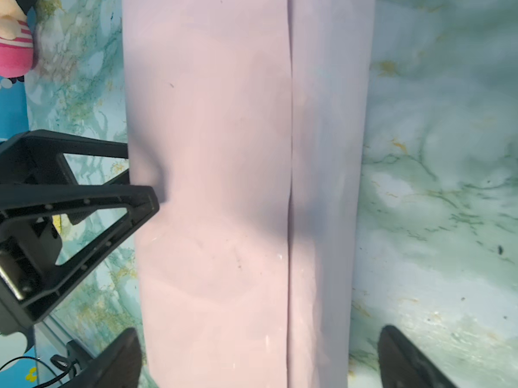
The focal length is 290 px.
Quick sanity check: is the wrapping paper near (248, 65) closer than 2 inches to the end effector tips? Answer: no
